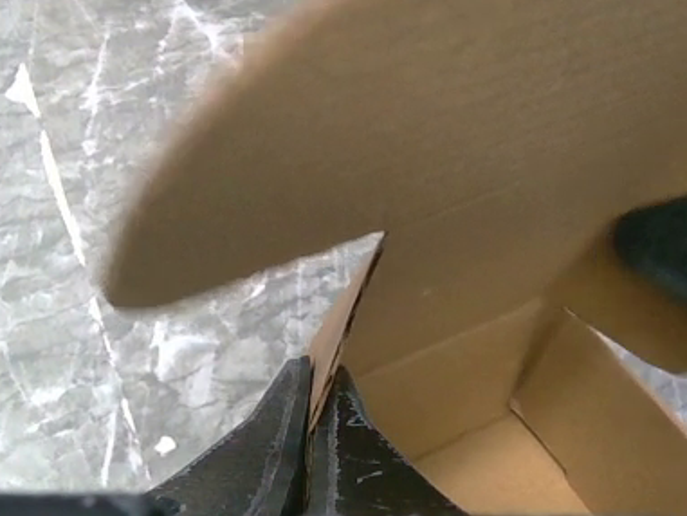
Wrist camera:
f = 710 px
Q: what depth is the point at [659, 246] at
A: About 16.4 cm from the camera.
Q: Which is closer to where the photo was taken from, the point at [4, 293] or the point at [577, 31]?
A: The point at [577, 31].
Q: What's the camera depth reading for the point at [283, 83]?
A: Somewhere near 8.4 cm.
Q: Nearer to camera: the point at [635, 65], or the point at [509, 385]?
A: The point at [635, 65] is closer.
